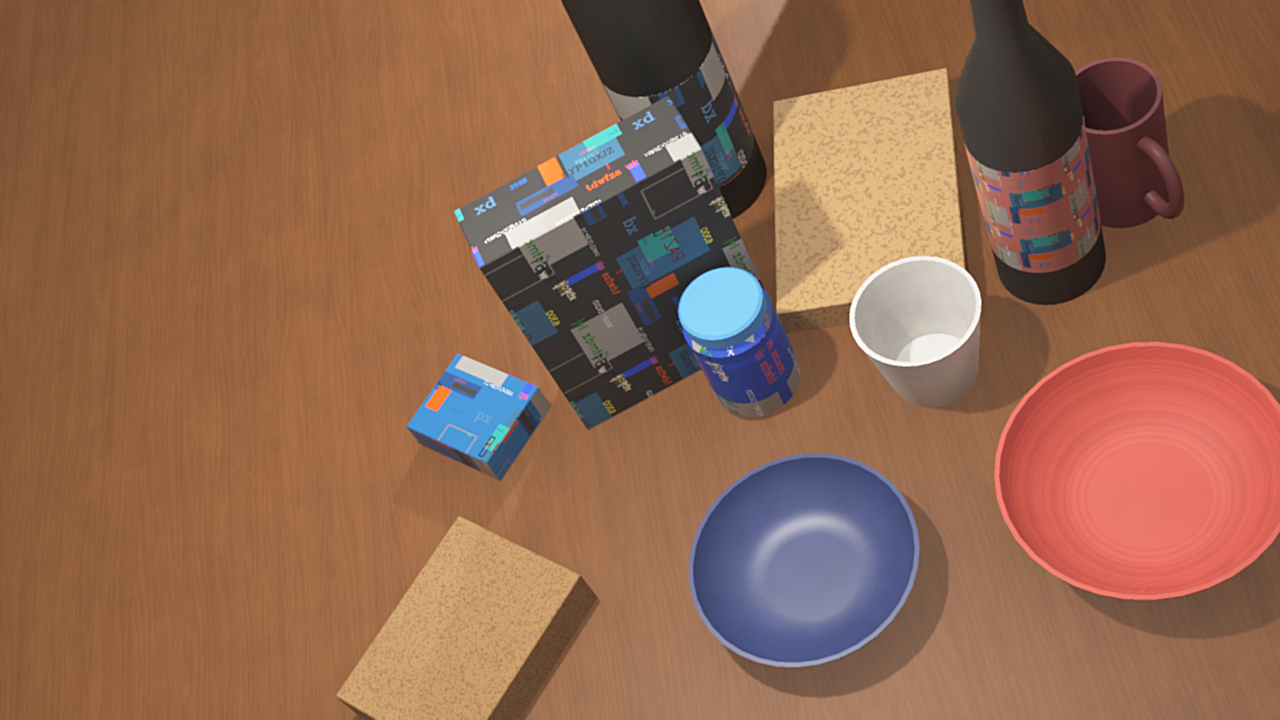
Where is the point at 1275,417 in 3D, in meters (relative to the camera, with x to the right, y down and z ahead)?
(0.392, 0.036, 1.064)

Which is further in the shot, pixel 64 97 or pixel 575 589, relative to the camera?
pixel 64 97

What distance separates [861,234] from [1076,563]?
0.996ft

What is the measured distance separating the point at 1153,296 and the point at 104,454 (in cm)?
83.3

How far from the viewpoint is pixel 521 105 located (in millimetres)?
1480

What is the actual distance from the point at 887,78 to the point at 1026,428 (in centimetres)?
36.6

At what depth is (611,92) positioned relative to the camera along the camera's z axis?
1.24 meters

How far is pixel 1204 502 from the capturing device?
108.6 cm

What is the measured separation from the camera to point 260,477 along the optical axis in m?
1.35

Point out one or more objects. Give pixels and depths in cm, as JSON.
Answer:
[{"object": "bowl", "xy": [804, 560], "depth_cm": 115.3}, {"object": "jar", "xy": [739, 342], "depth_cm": 115.5}]

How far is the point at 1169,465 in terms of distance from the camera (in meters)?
1.11

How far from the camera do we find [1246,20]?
4.217 feet

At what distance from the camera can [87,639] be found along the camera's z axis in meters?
1.31

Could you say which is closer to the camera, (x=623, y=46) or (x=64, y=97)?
(x=623, y=46)

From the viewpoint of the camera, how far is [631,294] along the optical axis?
118.0 centimetres

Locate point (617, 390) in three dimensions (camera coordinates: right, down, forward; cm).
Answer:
(-1.6, 2.2, 125.1)

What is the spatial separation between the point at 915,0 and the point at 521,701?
65.2 centimetres

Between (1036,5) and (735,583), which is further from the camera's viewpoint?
(1036,5)
